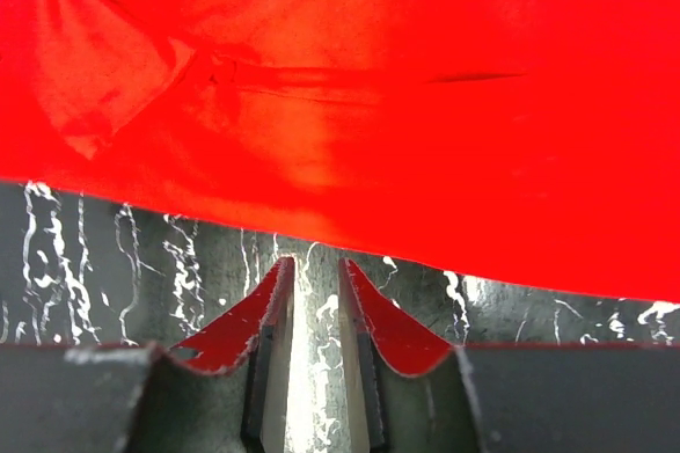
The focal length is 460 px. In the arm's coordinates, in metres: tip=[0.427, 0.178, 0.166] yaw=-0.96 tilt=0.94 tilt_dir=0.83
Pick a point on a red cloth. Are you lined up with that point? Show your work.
Red cloth: at (455, 99)
Spot straight below the gripper: (383, 249)
Offset right in the picture ≈ 0.047 m
Offset up in the picture ≈ 0.090 m
Picture right, in the arm's axes = (cos(yaw), sin(yaw)) = (cos(-0.96), sin(-0.96)) = (0.574, -0.819)
Picture up, in the arm's axes = (-sin(yaw), cos(yaw)) = (0.819, 0.574)
Move = offset right × picture right + offset up × picture up = 0.047 × (0.574, -0.819) + 0.090 × (0.819, 0.574) = (0.101, 0.013) m
New position = tip + move = (0.427, 0.178) + (0.101, 0.013) = (0.528, 0.191) m
Distance to move = √(0.101² + 0.013²) = 0.102 m
Lined up (within 0.02 m)? 0.102 ≥ 0.02, so no
